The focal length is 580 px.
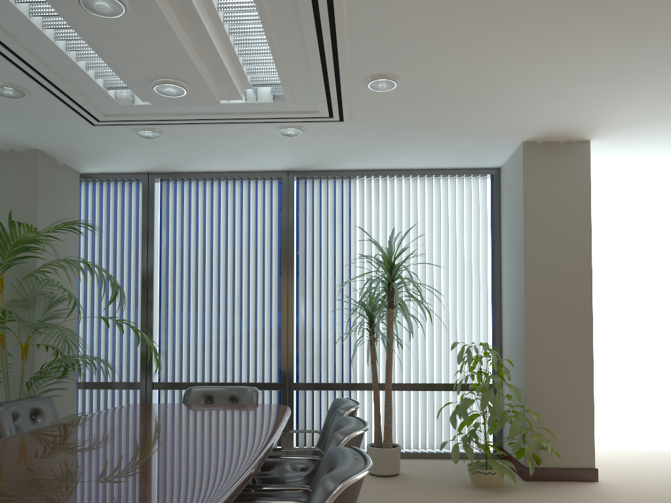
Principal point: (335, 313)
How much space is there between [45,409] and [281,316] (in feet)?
8.89

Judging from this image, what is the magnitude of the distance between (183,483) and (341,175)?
4.53 metres

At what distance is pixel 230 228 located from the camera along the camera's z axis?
6.29 m

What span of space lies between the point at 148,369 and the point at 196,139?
2.49 m

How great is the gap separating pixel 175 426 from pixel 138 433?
284 mm

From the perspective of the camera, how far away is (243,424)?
3.55 m

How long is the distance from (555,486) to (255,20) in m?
4.25

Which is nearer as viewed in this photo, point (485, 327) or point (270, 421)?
point (270, 421)

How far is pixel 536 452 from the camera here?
513 cm

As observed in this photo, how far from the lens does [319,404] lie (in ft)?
20.2

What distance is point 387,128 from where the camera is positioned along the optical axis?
489 cm

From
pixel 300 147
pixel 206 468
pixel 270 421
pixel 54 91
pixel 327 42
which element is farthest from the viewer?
pixel 300 147

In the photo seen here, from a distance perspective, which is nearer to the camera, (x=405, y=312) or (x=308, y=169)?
(x=405, y=312)

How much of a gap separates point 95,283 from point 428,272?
364 cm

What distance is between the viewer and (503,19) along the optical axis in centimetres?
318

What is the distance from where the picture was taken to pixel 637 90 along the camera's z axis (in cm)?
411

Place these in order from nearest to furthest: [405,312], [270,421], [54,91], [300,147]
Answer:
[270,421]
[54,91]
[405,312]
[300,147]

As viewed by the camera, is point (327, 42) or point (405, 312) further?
point (405, 312)

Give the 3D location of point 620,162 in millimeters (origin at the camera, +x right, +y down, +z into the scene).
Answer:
(2902, -1528, 5877)

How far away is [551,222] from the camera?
5.19 m

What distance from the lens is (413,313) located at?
20.3 ft

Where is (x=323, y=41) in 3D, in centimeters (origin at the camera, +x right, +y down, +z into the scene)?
(-7, -160, 341)

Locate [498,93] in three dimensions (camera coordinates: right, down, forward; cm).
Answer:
(117, -158, 417)
